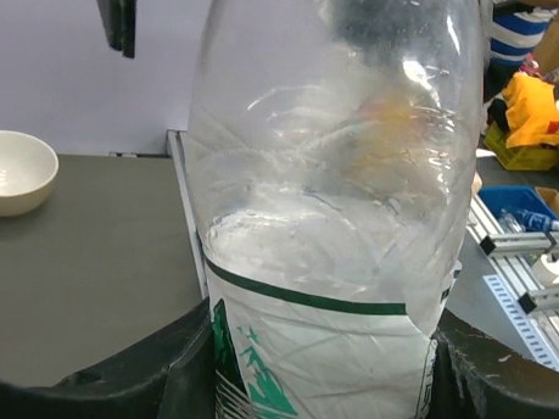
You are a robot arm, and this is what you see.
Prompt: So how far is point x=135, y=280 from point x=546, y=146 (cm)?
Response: 268.8 centimetres

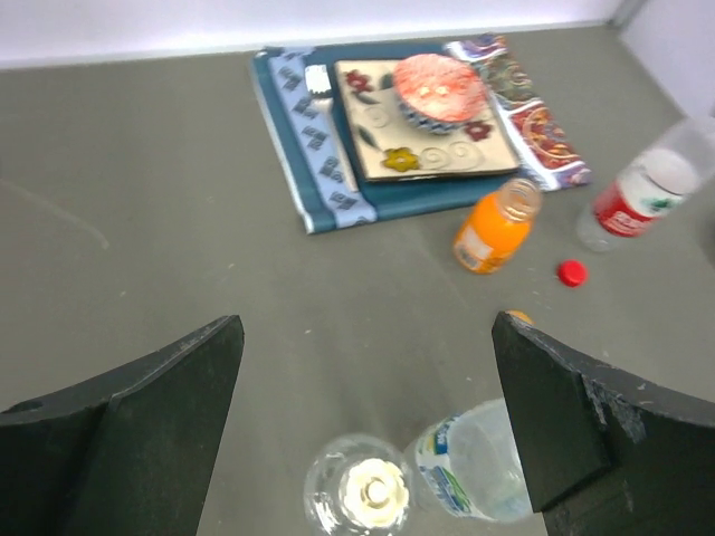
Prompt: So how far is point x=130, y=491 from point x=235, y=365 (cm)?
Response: 6.3 centimetres

